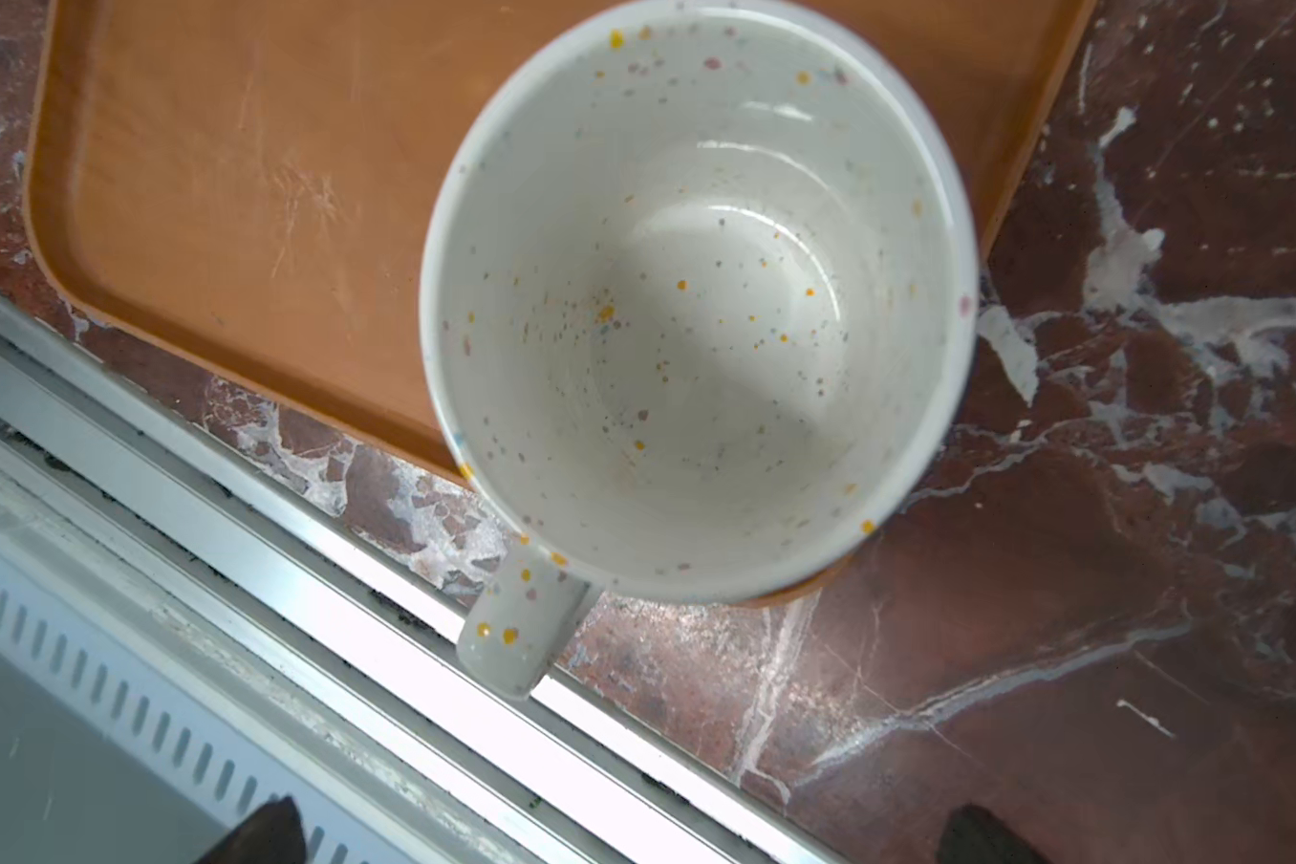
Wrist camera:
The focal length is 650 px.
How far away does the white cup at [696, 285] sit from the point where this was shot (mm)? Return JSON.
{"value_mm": 185}
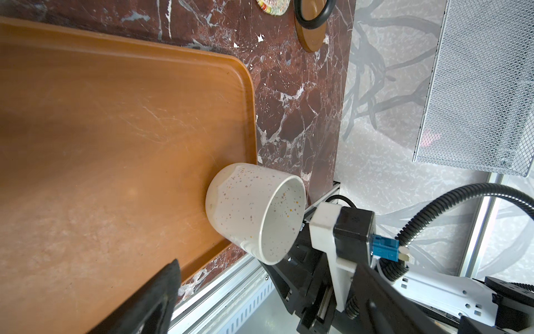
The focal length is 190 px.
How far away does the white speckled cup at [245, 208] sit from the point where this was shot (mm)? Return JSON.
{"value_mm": 170}
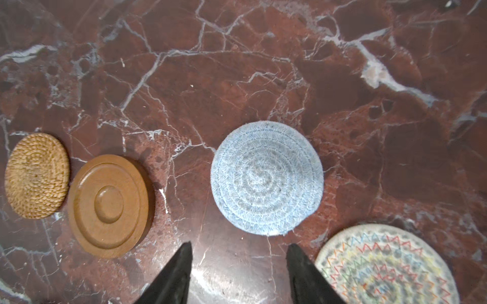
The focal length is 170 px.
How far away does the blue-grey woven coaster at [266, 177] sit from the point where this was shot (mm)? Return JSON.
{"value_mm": 167}
